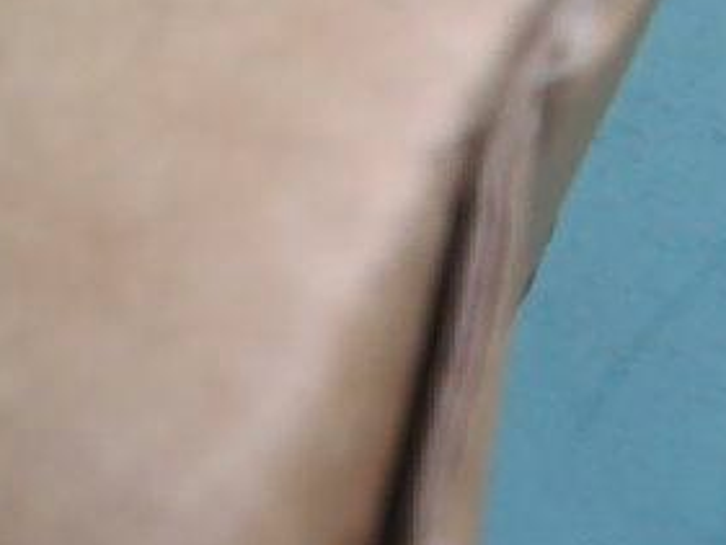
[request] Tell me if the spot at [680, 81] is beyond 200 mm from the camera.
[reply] yep
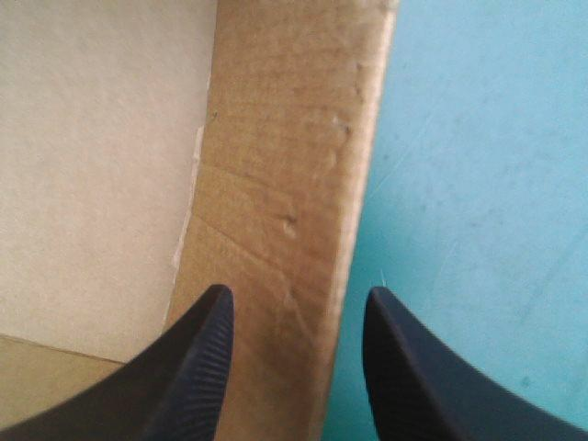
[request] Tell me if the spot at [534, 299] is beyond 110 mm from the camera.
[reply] yep
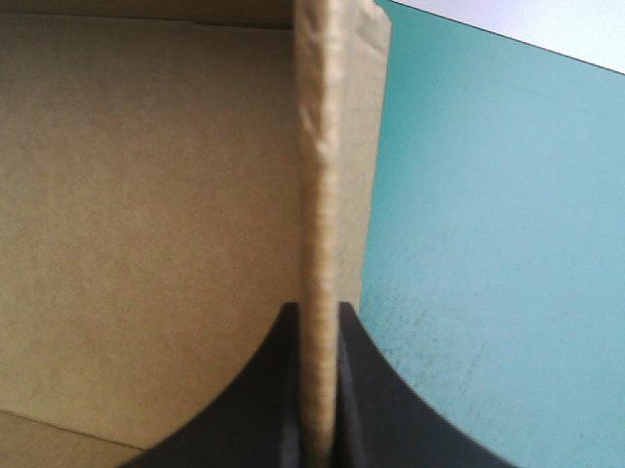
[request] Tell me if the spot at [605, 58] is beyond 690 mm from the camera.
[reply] nope
